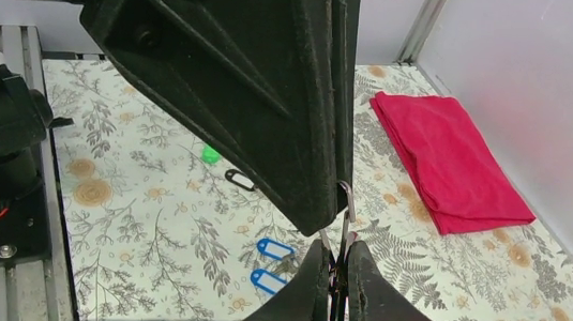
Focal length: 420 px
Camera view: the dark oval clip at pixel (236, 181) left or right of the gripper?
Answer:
From what I can see, left.
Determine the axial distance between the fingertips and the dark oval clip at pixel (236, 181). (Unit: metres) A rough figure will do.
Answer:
Approx. 0.29 metres.
